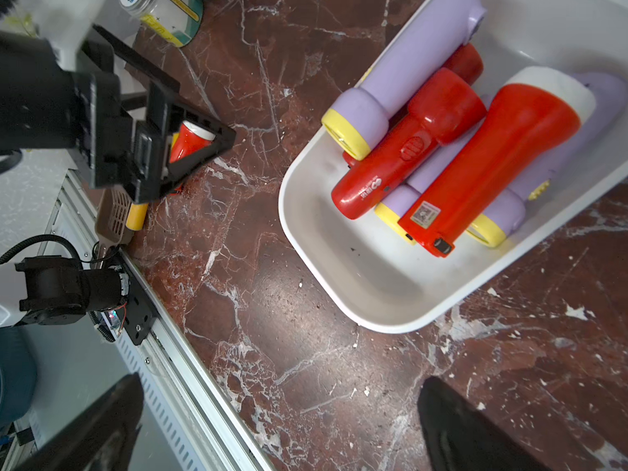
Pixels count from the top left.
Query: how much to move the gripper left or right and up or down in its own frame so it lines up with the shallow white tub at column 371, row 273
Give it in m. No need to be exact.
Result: right: 0.09 and down: 0.08
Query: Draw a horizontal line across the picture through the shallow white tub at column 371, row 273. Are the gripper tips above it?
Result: no
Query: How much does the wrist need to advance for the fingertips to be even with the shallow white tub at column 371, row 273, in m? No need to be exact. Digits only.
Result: 0.17
